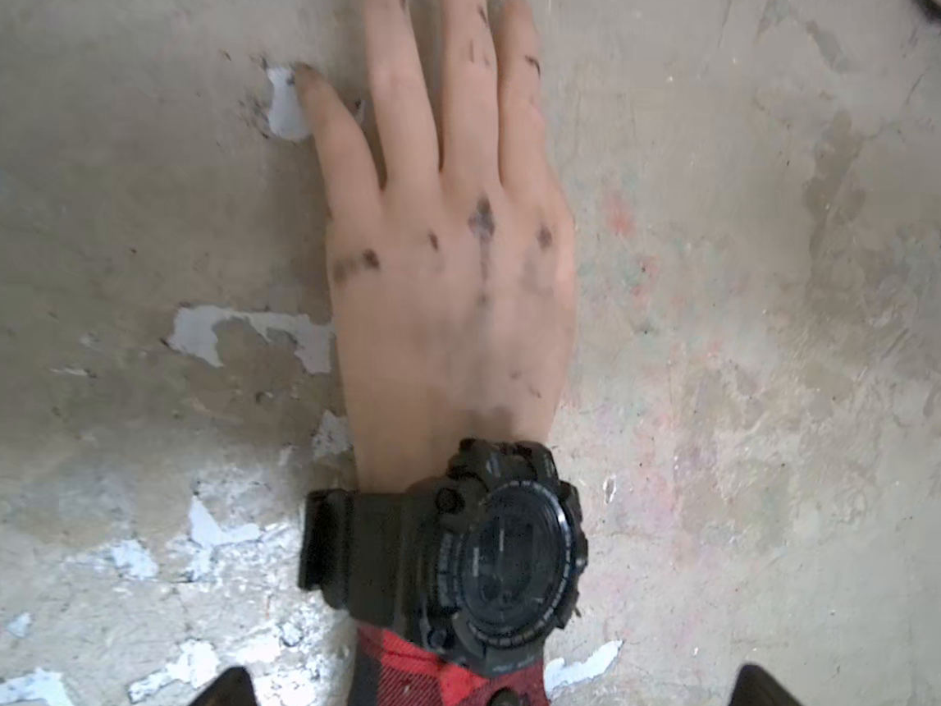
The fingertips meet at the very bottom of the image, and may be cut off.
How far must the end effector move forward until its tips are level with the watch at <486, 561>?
40 mm in the pointing direction.
